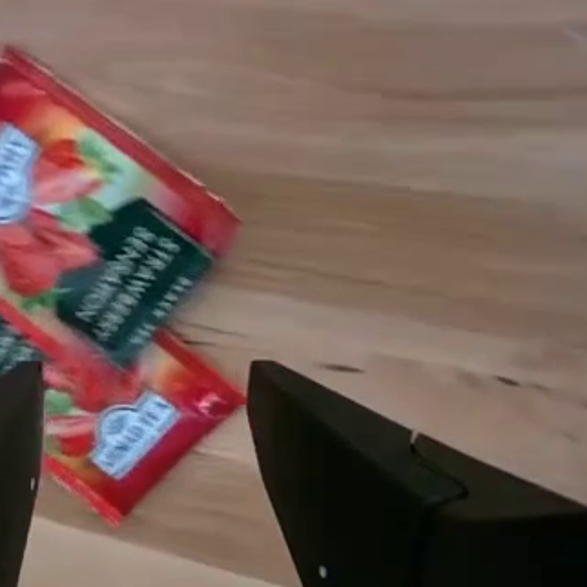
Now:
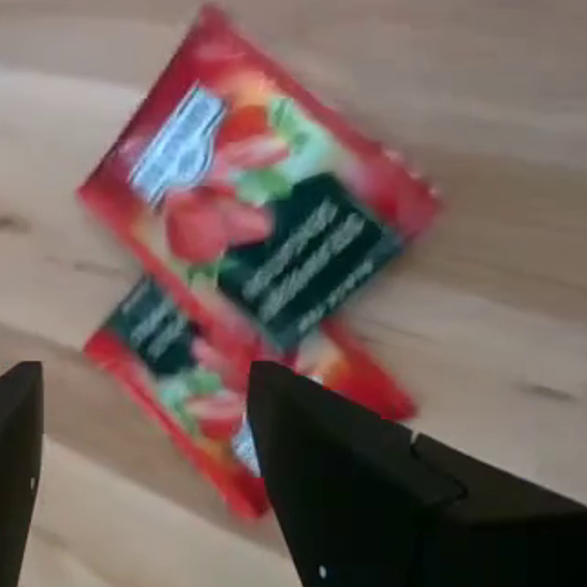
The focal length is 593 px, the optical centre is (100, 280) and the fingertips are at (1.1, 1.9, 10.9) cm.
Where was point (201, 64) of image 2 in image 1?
[8, 102]
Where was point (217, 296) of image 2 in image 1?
[58, 321]
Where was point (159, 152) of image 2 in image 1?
out of view
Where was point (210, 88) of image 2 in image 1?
[20, 124]
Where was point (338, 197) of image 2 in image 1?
[153, 221]
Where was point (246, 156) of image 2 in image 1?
[63, 188]
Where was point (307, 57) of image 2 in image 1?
[105, 91]
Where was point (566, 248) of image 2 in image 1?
[342, 248]
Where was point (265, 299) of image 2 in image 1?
[102, 320]
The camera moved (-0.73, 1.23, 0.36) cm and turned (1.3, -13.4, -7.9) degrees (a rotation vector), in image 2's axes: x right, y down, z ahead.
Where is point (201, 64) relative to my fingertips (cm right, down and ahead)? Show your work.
In image 1: (8, 102)
Lens distortion: small
Corrected for the turn = (8, 102) rotated by (-1.3, 13.4, 7.9) degrees = (171, 116)
Shift in y = 116 - 64 = 52 px
Pixels from centre = 116 - 280 = -164 px
Depth = (focal length × move down - pixels from centre × move ahead) / shift = (593 × 1.23 - (-164) × 0.36) / 52 = (729.39 - (-59.04)) / 52 = 788.43 / 52 = 15.2 cm
Right of the camera = (x - centre x) × depth / focal length = (201 - 100) × 15.2 / 593 = 2.6 cm
Down from the camera = (y - centre y) × depth / focal length = (64 - 280) × 15.2 / 593 = -5.5 cm
From the fingertips = (right, down, depth) - fingertips = (2.6, -5.5, 15.2) - (1.1, 1.9, 10.9) = (1.5, -7.4, 4.3) cm
Is that point where the fingertips would close? no
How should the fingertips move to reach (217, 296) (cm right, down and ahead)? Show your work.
In image 1: (58, 321)
Lens distortion: small
Corrected for the turn = (58, 321) rotated by (-1.3, 13.4, 7.9) degrees = (191, 338)
Shift in y = 338 - 296 = 42 px
Pixels from centre = 338 - 280 = 58 px
Depth = (focal length × move down - pixels from centre × move ahead) / shift = (593 × 1.23 - 58 × 0.36) / 42 = (729.39 - 20.88) / 42 = 708.51 / 42 = 16.9 cm
Right of the camera = (x - centre x) × depth / focal length = (217 - 100) × 16.9 / 593 = 3.3 cm
Down from the camera = (y - centre y) × depth / focal length = (296 - 280) × 16.9 / 593 = 0.5 cm
From the fingertips = (right, down, depth) - fingertips = (3.3, 0.5, 16.9) - (1.1, 1.9, 10.9) = (2.2, -1.4, 6.0) cm
Is that point where the fingertips would close? no
